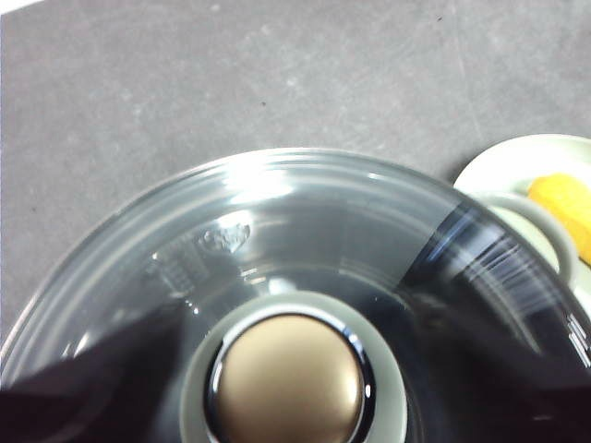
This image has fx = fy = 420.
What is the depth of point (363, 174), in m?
0.197
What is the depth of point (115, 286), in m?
0.185
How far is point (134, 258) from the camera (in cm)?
18.9
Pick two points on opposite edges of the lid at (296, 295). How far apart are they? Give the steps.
Physical span: about 21.9 cm
Edge pixels: (36, 295), (572, 295)
Apparent span = 572 - 36 = 536 px
